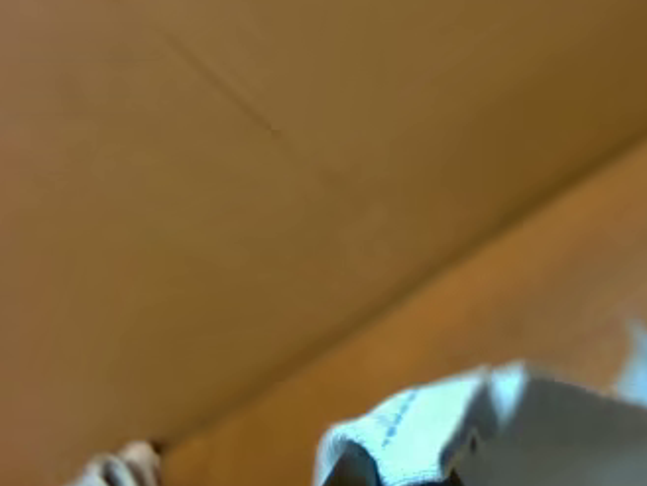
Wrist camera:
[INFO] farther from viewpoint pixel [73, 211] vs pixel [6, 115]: pixel [73, 211]
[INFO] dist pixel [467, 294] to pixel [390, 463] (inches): 26.5
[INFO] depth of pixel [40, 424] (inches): 33.8
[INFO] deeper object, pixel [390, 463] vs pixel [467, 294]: pixel [467, 294]
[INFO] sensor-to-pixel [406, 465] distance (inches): 3.1
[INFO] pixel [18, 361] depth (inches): 30.0
